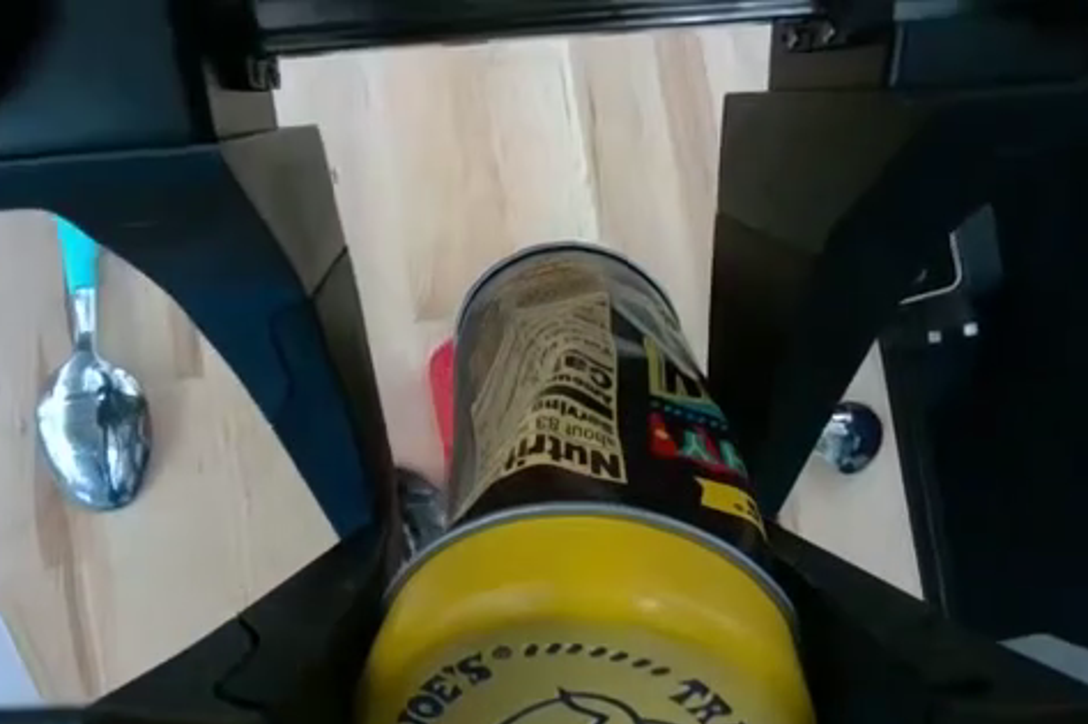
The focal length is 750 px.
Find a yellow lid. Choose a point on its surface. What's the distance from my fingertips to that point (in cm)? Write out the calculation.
Where the fingertips would meet: pixel (556, 551), depth ≈ 11.0 cm
Yellow lid: pixel (585, 692), depth ≈ 7.0 cm
Ahead = object depth - fingertip depth = 7.0 - 11.0 = -4.0 cm
Right of the fingertips ≈ -0.1 cm
Down from the fingertips ≈ 0.7 cm
Total distance = √(ahead² + right² + down²) = √((-4.0)² + (-0.1)² + 0.7²) = 4.1 cm
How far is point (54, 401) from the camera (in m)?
0.276
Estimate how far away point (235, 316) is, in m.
0.091
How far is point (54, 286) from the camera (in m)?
0.285
